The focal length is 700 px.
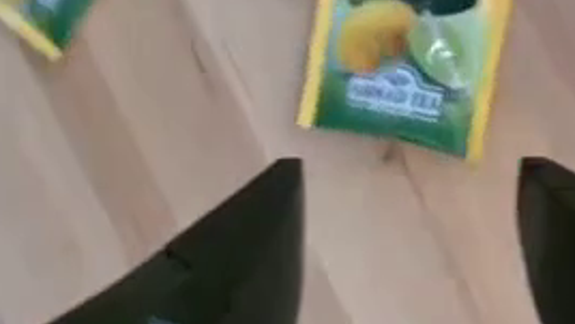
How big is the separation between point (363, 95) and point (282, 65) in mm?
33

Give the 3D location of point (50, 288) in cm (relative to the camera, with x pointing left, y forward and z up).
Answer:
(9.3, 29.7, -4.9)

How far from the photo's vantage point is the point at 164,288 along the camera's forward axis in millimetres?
70

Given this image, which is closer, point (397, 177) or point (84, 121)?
point (397, 177)

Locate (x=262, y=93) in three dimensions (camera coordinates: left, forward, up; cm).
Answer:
(0.8, 25.5, 2.5)

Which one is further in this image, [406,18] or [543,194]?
[406,18]

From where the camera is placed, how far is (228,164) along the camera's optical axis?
10.38 inches

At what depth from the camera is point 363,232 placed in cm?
25.3

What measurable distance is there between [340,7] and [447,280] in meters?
0.102

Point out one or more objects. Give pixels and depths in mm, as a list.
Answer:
- lemon-and-lime sachet (406, 35): 231 mm

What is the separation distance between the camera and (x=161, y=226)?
277 mm

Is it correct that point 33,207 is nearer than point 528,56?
No

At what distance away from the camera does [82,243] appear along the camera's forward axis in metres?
0.289

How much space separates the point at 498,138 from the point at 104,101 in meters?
0.148

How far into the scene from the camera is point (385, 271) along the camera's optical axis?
25.3 centimetres

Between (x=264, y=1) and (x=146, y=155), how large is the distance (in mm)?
75

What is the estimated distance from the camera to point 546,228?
3.98 inches

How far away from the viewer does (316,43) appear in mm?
243
